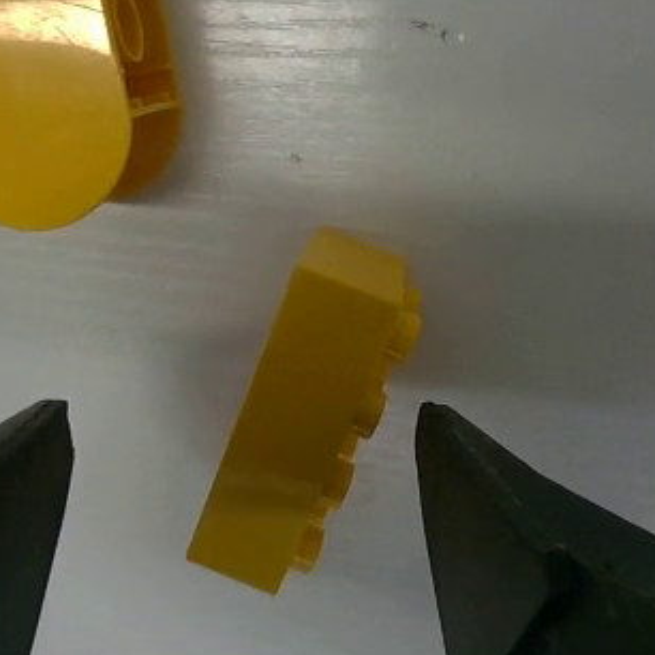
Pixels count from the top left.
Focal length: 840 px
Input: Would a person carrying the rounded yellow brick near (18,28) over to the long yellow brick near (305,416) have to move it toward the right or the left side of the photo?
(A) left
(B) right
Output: B
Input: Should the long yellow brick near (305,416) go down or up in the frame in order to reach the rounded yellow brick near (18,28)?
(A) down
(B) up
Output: B
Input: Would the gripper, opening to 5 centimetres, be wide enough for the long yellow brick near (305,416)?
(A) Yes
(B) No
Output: A
